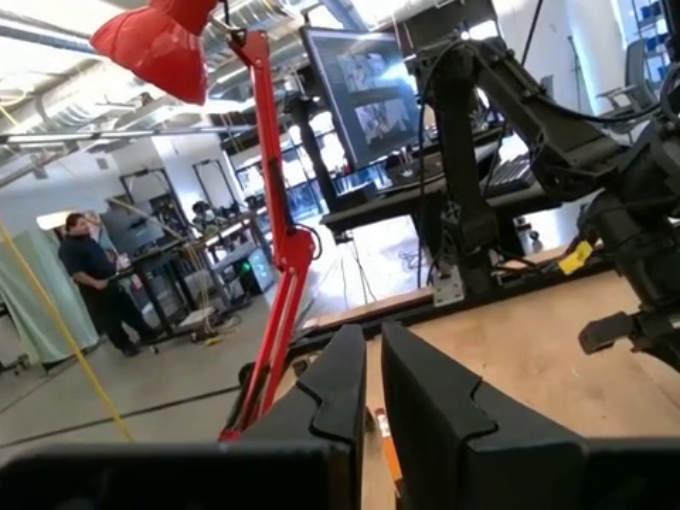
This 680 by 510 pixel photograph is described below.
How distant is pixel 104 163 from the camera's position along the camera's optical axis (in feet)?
17.11

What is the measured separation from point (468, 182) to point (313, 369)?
66.5cm

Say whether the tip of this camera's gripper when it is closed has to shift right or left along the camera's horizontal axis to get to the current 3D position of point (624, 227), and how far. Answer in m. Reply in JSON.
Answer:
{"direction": "right", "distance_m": 0.250}

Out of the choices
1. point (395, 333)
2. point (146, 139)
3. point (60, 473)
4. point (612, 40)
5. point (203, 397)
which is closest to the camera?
point (60, 473)

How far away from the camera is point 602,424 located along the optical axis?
0.42 meters

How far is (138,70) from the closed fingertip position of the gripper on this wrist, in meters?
0.43

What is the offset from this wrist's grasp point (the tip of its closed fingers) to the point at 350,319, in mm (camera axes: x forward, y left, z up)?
(766, -13, -103)

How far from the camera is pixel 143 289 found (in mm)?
4564

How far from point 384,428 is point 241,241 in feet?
15.68

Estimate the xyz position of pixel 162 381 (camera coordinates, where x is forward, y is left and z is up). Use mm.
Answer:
(3536, 1398, -997)

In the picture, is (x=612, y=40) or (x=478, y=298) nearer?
(x=478, y=298)

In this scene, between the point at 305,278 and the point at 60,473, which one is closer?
the point at 60,473

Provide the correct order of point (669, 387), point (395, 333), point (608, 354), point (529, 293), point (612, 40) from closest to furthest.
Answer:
point (395, 333), point (669, 387), point (608, 354), point (529, 293), point (612, 40)

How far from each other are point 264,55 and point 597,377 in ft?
1.60

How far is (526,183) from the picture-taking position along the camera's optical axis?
115.9 centimetres

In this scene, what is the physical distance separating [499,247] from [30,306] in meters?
5.63

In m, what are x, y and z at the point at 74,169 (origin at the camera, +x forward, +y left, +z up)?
(5.118, 3.038, 0.979)

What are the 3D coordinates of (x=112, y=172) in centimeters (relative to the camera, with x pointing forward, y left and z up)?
(525.9, 266.0, 96.7)

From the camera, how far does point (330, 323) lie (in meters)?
0.89

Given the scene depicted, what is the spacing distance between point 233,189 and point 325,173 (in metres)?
4.00

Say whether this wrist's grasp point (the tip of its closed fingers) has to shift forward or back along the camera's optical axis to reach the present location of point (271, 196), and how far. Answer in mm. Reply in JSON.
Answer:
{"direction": "forward", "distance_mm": 380}

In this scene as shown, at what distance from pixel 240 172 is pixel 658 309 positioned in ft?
16.62

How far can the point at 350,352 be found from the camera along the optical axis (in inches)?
3.47

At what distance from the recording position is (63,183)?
5091 millimetres

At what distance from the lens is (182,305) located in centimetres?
474.5

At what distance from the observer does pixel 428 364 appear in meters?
0.08

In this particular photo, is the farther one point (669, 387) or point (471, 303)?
point (471, 303)
